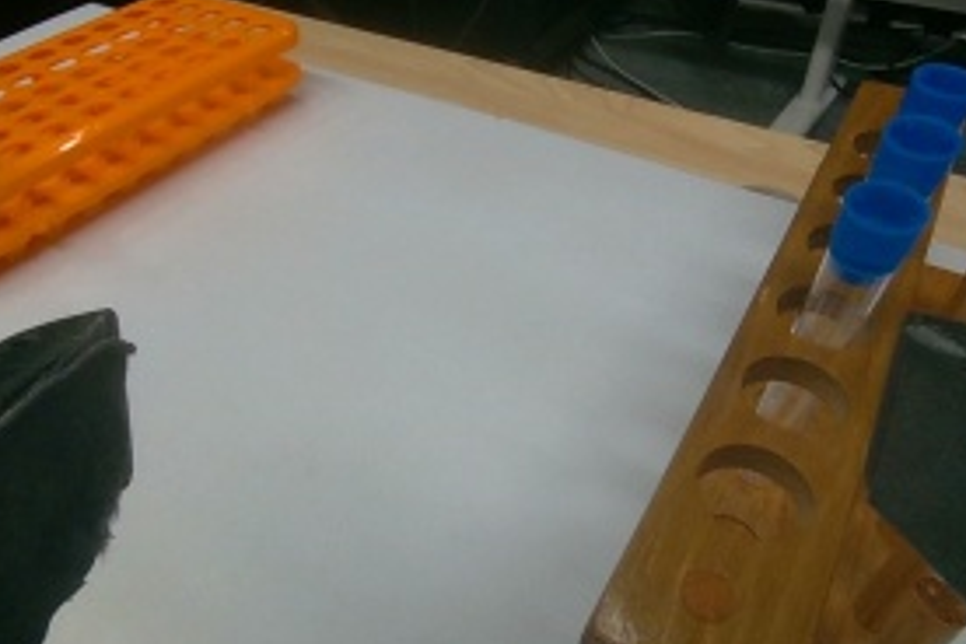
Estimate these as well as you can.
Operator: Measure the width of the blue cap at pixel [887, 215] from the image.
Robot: 1.5 cm
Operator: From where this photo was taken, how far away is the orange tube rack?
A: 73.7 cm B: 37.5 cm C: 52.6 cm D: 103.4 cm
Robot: B
